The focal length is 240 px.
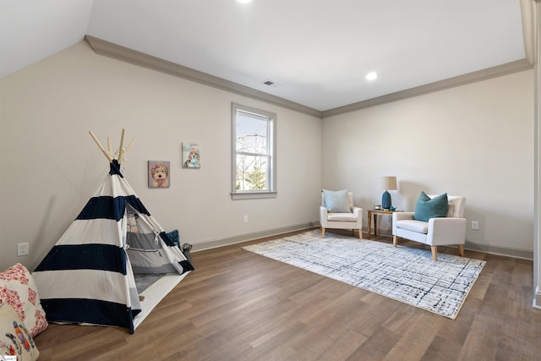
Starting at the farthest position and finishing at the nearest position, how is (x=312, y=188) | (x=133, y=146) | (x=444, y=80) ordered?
1. (x=312, y=188)
2. (x=444, y=80)
3. (x=133, y=146)

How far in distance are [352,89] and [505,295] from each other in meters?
3.32

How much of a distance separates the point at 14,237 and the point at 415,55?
4.76 m

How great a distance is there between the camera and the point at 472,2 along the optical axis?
2.11 metres

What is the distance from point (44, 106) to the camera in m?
2.37

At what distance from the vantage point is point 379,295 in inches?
83.3

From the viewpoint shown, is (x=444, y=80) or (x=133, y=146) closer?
(x=133, y=146)

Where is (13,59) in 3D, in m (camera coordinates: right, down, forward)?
(-2.19, -1.03, 2.04)

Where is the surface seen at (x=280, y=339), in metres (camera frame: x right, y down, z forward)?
(0.06, 1.02, 1.54)

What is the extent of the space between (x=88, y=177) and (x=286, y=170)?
3.14 meters

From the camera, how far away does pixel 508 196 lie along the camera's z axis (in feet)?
10.5

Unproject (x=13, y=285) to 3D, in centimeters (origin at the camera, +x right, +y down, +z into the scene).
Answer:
(-162, 66, 151)

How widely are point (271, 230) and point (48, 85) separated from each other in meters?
3.56

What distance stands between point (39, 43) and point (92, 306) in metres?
2.28

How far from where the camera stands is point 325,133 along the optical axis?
5418mm

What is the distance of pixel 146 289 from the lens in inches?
87.1

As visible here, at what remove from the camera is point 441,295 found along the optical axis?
209cm

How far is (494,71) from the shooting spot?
3281 mm

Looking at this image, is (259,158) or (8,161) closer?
(8,161)

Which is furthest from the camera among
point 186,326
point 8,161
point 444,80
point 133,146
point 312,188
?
point 312,188

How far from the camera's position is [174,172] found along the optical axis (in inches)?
127

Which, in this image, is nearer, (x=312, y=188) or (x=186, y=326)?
(x=186, y=326)

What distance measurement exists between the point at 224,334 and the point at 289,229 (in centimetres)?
323
